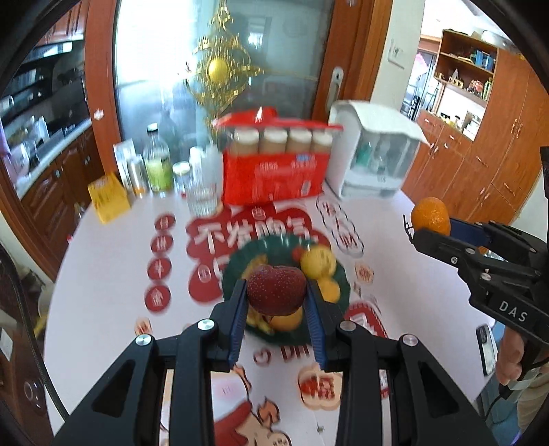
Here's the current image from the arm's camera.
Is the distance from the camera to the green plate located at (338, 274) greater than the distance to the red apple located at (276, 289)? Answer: Yep
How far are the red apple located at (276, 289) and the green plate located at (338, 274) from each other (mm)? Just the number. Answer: 332
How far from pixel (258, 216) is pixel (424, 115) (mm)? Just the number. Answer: 2145
